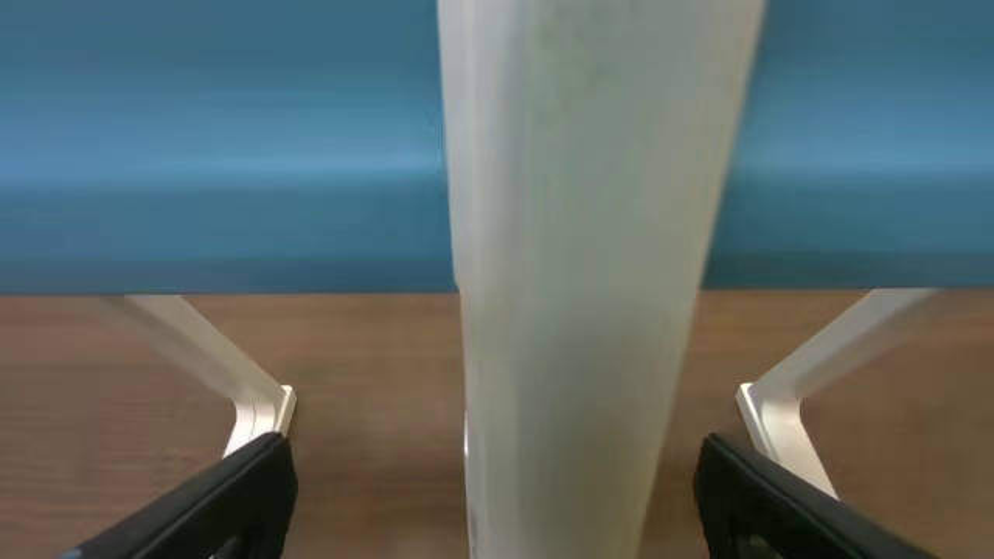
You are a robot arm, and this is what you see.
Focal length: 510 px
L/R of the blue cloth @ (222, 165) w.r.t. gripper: left
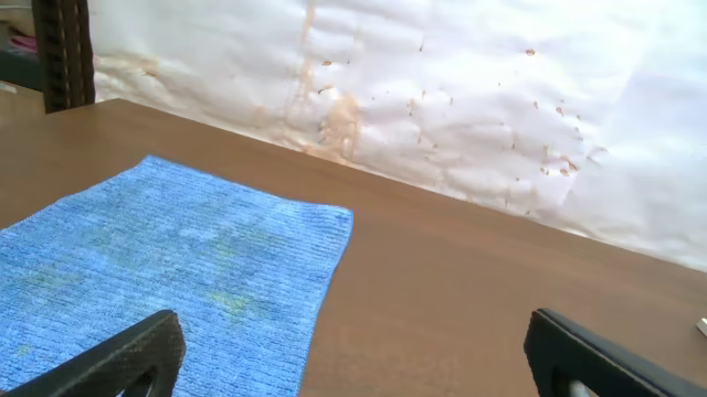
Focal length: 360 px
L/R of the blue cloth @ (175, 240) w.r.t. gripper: left
